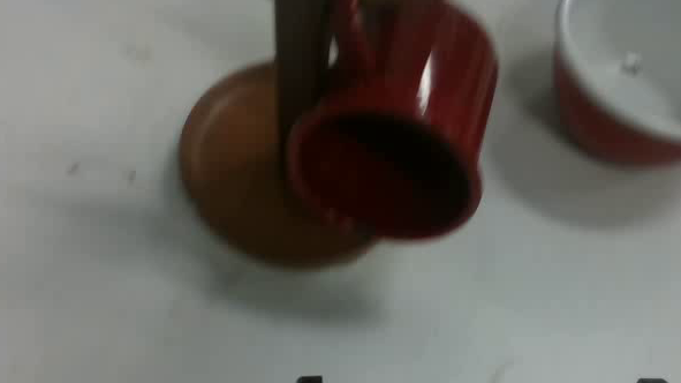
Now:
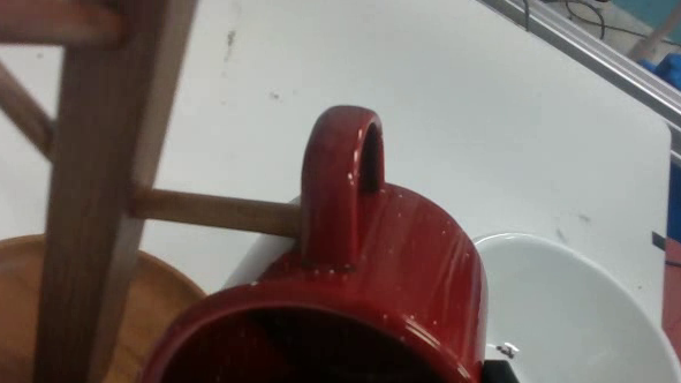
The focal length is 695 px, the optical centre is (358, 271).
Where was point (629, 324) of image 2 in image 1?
out of view
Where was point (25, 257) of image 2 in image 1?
[244, 86]
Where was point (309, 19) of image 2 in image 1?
out of view
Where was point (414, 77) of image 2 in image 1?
out of view
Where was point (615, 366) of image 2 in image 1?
out of view
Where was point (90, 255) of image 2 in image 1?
[305, 53]
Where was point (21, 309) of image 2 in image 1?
[254, 122]
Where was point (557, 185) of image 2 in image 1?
out of view
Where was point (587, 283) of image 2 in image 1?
out of view
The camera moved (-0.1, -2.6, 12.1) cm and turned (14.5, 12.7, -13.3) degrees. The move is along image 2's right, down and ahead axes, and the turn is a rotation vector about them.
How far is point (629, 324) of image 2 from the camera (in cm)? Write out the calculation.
Same point in image 1: out of view, so can't triangulate
Depth ≈ 41.7 cm
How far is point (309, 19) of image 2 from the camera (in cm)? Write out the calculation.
Same point in image 1: out of view, so can't triangulate
Depth ≈ 59.9 cm
